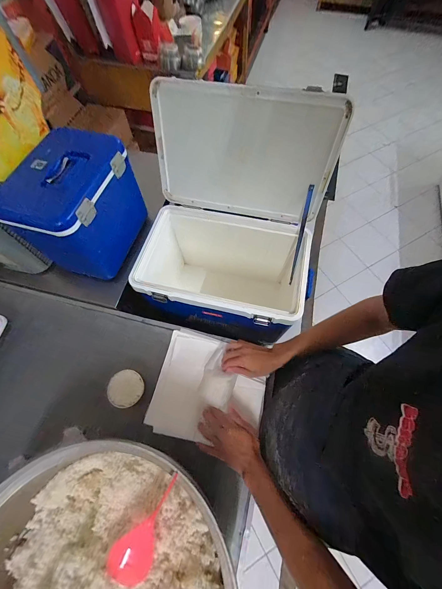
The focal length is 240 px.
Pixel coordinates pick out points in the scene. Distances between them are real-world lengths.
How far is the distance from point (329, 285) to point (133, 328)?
131.5cm

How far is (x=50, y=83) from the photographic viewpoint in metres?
1.296

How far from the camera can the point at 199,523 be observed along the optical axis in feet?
1.405

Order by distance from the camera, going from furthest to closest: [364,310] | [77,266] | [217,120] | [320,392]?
[77,266]
[217,120]
[364,310]
[320,392]

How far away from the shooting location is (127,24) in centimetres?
125.3

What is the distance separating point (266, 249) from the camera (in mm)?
842

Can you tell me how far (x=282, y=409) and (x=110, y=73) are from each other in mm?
1980

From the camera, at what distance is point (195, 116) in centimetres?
64.7

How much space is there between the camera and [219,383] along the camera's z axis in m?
0.607

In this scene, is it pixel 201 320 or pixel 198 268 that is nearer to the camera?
pixel 201 320

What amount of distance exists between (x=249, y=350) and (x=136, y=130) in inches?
71.84

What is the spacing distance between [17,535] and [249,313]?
0.658m

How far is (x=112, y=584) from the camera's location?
0.388 metres

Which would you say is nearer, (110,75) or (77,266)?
(77,266)

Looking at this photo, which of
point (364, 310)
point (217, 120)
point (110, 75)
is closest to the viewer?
point (364, 310)

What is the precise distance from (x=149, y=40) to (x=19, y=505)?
77.32 inches

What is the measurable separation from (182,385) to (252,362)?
21.7 cm

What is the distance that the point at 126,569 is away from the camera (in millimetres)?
392

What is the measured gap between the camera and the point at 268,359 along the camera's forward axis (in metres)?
0.600

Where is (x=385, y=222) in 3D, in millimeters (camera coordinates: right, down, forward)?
(1207, -528, 1754)

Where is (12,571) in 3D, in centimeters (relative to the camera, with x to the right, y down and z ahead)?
(-39.7, 52.8, 45.5)

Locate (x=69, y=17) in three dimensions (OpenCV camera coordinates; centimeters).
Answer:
(-80.8, -148.1, 127.5)

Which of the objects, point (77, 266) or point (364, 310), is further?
point (77, 266)
